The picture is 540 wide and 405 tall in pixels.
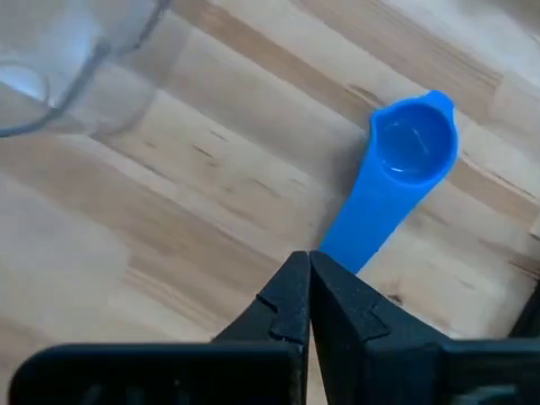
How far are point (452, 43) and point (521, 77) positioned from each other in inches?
2.16

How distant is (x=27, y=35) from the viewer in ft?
0.711

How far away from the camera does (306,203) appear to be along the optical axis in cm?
23.9

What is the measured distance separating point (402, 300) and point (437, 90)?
0.475ft

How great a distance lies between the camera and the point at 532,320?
0.829 feet

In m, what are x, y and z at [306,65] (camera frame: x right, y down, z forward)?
(0.024, -0.087, 0.233)

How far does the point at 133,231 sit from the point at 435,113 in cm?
20.0

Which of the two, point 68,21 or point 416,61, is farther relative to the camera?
point 416,61

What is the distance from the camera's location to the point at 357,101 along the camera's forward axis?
0.237m

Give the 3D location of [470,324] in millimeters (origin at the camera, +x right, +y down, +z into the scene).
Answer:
(144, 87, 255)

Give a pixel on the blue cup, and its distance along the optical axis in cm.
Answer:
[401, 186], 22.2 cm

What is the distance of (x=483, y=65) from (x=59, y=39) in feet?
0.891

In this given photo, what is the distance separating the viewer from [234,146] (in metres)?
0.232

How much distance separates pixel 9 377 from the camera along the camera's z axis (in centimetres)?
22.8

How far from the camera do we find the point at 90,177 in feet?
0.739

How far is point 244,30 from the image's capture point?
228 mm
